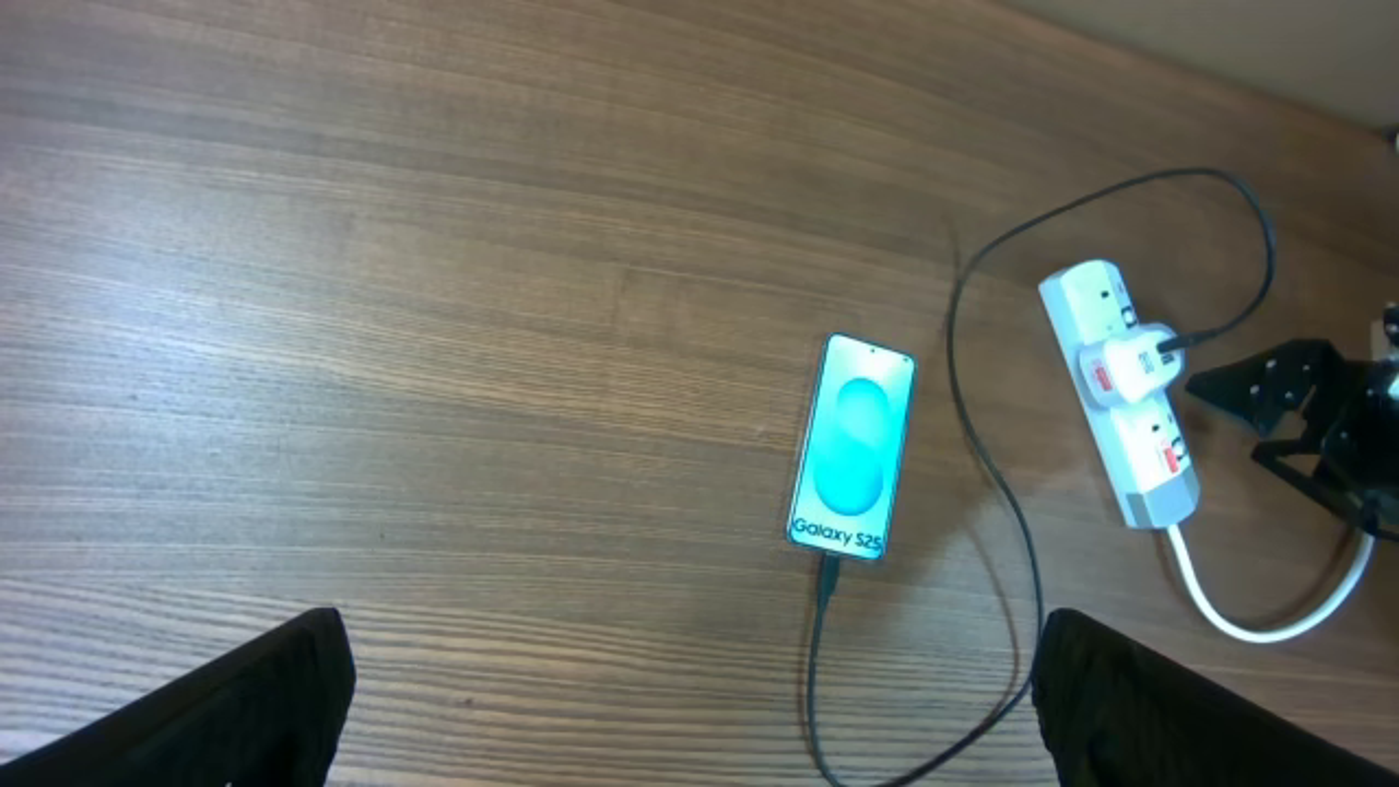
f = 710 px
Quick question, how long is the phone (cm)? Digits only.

14.3

